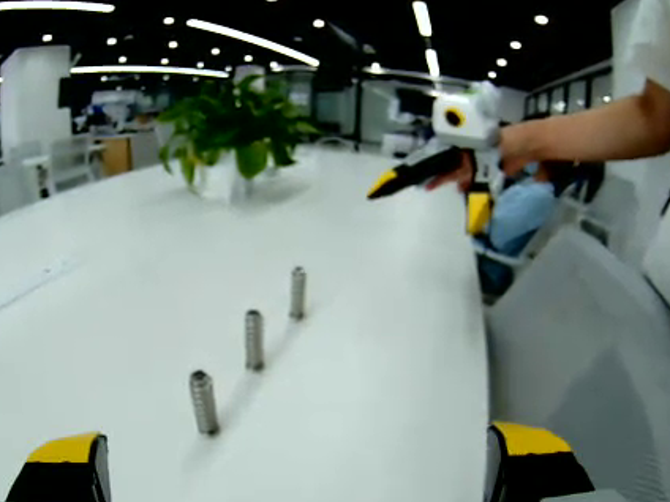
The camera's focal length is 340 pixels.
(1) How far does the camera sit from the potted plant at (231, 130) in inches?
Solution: 26.2 inches.
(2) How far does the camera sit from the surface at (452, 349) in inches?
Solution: 12.9 inches.
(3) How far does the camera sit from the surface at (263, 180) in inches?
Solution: 38.7 inches.
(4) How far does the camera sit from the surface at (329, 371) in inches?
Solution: 11.2 inches.
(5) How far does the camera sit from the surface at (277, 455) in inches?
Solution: 7.7 inches.
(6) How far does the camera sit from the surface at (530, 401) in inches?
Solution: 9.8 inches.
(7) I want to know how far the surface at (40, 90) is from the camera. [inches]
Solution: 123.9 inches.
